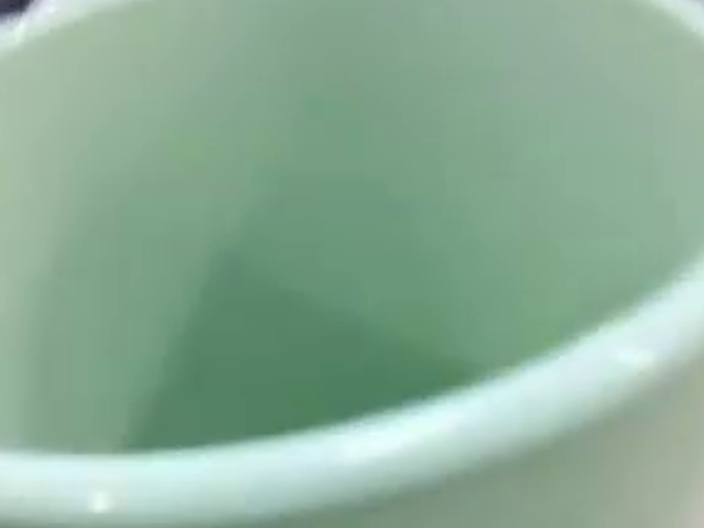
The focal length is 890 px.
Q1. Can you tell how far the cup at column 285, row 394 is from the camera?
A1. 0.128 metres

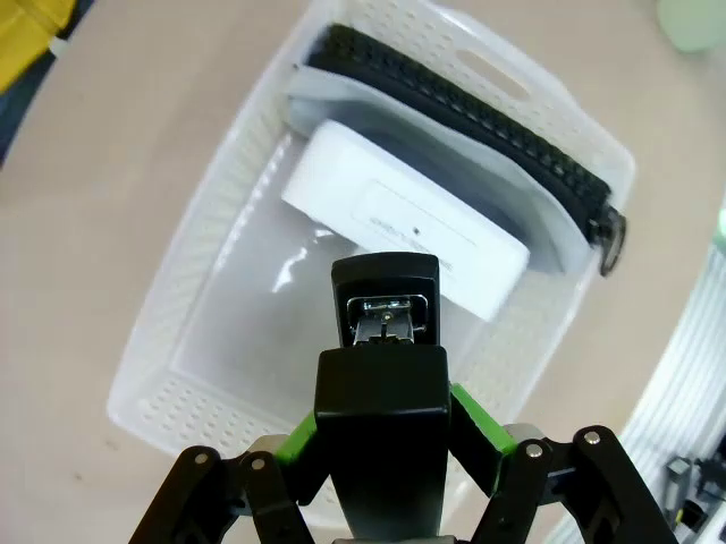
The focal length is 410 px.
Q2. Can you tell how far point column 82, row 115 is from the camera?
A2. 0.240 metres

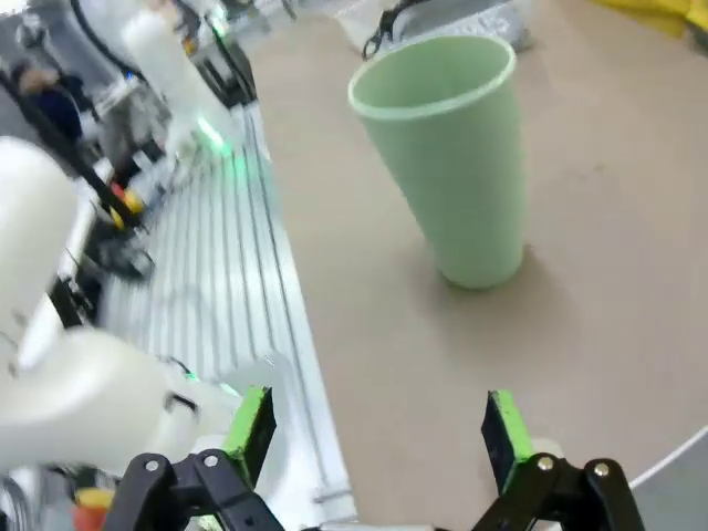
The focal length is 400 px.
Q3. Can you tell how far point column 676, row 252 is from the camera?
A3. 0.229 metres

